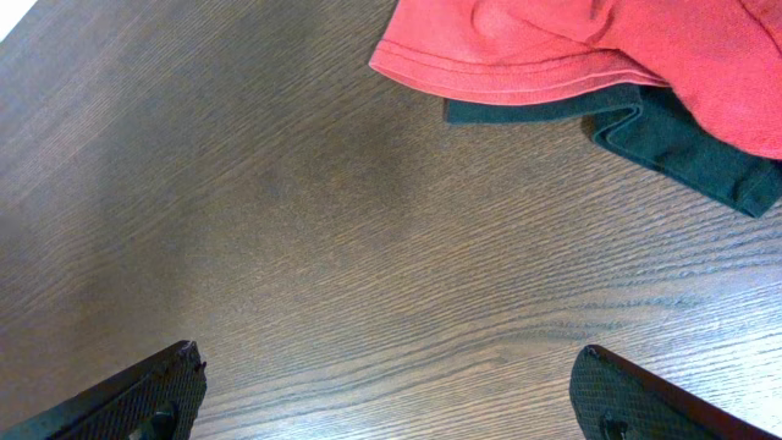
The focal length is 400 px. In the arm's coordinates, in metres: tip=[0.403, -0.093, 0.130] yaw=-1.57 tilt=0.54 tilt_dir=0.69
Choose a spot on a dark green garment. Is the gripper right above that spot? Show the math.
Dark green garment: pixel (648, 128)
Going straight down, the gripper lands at: (476, 276)
Offset right in the picture ≈ 0.082 m
Offset up in the picture ≈ 0.076 m
Picture right, in the arm's axes = (cos(yaw), sin(yaw)) = (cos(-1.57), sin(-1.57)) = (0.001, -1.000)
Picture up, in the arm's axes = (-sin(yaw), cos(yaw)) = (1.000, 0.001)
Move = offset right × picture right + offset up × picture up = 0.082 × (0.001, -1.000) + 0.076 × (1.000, 0.001) = (0.076, -0.082) m
Goal = tip + move = (0.403, -0.093) + (0.076, -0.082) = (0.479, -0.175) m
Length of the move = √(0.076² + (-0.082)²) = 0.112 m
Lined up (within 0.02 m)? 0.112 ≥ 0.02, so no
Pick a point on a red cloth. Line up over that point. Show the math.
Red cloth: pixel (479, 50)
Going straight down, the gripper lands at: (476, 276)
Offset right in the picture ≈ 0.003 m
Offset up in the picture ≈ 0.123 m
Picture right, in the arm's axes = (cos(yaw), sin(yaw)) = (cos(-1.57), sin(-1.57)) = (0.001, -1.000)
Picture up, in the arm's axes = (-sin(yaw), cos(yaw)) = (1.000, 0.001)
Move = offset right × picture right + offset up × picture up = 0.003 × (0.001, -1.000) + 0.123 × (1.000, 0.001) = (0.123, -0.003) m
Goal = tip + move = (0.403, -0.093) + (0.123, -0.003) = (0.526, -0.096) m
Length of the move = √(0.123² + (-0.003)²) = 0.123 m
Lined up before the move (within 0.02 m)? 0.123 ≥ 0.02, so no
